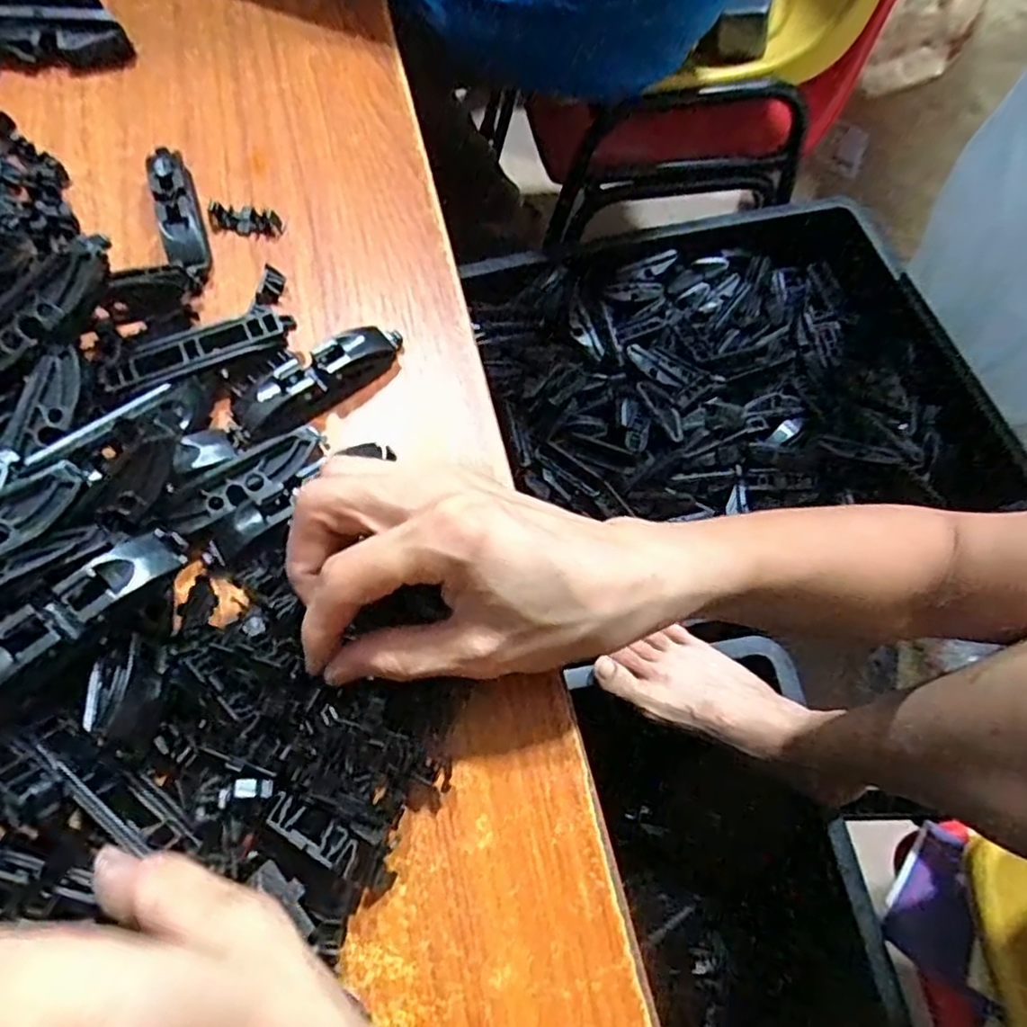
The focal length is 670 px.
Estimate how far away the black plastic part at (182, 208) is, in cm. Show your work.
Opposite edges: (164, 147), (201, 284)
Actual size ≈ 6.8 cm
Size in the image = √((201 - 164)² + (284 - 147)²) = 142 px
Depth = focal length × actual size / size in the image = 670 × 6.8 / 142 = 32.1 cm
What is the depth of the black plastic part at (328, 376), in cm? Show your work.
Opposite edges: (239, 425), (400, 334)
Actual size ≈ 7.9 cm
Size in the image = √((400 - 239)² + (425 - 334)²) = 185 px
Depth = focal length × actual size / size in the image = 670 × 7.9 / 185 = 28.6 cm
